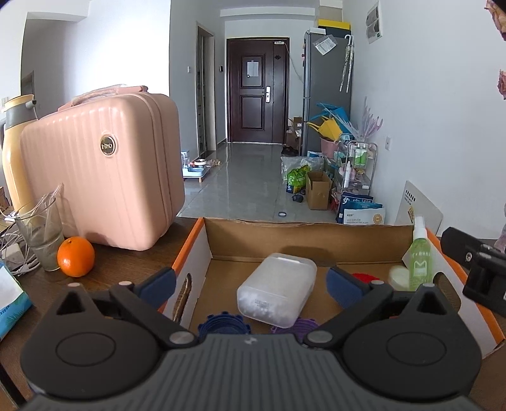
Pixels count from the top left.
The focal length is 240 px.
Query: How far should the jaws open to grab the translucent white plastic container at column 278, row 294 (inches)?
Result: 2.7 inches.
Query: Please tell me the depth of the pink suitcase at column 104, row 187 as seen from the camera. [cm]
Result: 27.7 centimeters.
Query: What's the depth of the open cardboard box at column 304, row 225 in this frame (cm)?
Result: 29.8 centimeters.
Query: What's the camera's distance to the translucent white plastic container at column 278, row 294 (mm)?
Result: 231 millimeters.
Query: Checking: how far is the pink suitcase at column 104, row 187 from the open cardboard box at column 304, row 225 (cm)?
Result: 27.4 centimeters.
